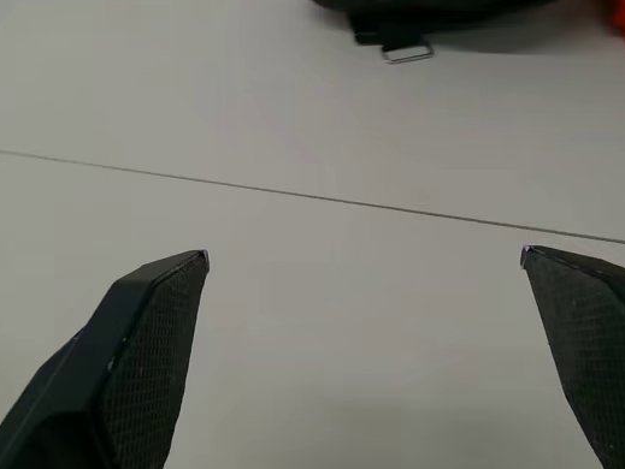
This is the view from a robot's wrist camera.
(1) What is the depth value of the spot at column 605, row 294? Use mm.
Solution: 74 mm
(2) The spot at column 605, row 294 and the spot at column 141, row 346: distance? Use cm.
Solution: 7.1 cm
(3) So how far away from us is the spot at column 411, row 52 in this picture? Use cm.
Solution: 33.3 cm
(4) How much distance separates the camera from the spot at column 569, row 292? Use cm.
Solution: 8.5 cm
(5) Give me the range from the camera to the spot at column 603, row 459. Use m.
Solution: 0.075 m
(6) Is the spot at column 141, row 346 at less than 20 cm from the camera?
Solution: yes
